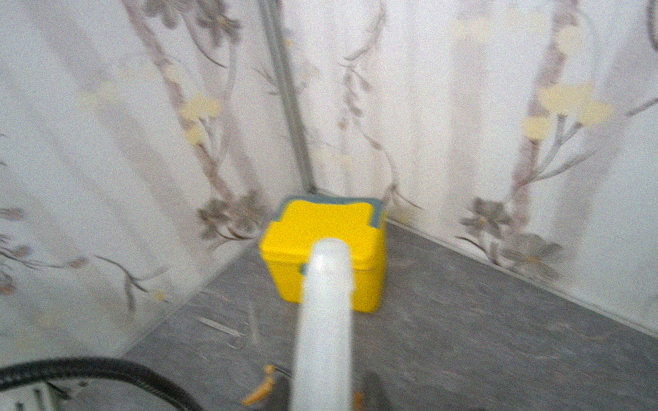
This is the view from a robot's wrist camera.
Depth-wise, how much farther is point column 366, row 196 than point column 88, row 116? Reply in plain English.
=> Depth difference is 30.4 cm.
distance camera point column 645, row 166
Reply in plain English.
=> I'd estimate 43.8 cm.
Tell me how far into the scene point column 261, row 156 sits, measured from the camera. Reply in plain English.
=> Looks like 82.0 cm.
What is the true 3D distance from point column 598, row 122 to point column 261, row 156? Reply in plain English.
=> Roughly 66.1 cm.
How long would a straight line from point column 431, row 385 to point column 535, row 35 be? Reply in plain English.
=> The distance is about 49.8 cm.
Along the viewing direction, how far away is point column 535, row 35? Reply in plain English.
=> That's 44.7 cm.
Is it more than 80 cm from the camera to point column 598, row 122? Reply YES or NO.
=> NO
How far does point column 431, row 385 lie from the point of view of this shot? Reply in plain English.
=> Estimated at 49.3 cm.
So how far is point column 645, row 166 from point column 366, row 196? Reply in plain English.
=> About 51.5 cm, straight-line.
